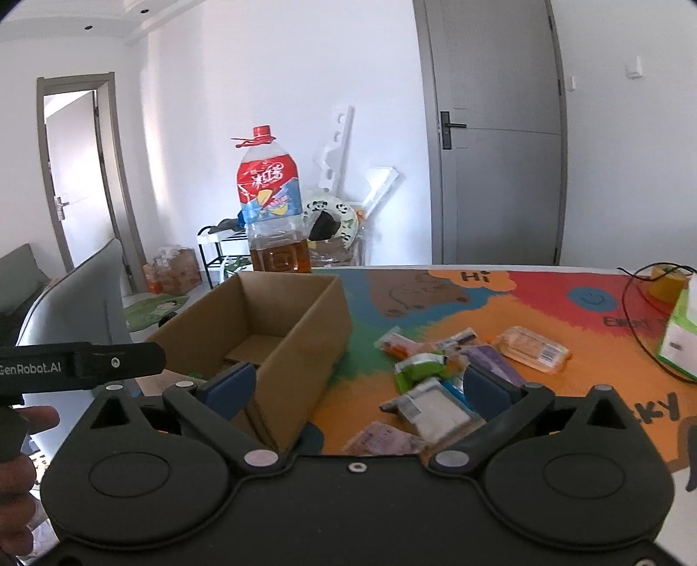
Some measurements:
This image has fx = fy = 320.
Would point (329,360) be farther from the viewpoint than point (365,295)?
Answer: nope
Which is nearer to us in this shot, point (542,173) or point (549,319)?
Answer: point (549,319)
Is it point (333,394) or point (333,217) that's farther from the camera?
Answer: point (333,217)
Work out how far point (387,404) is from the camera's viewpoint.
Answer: 297 millimeters
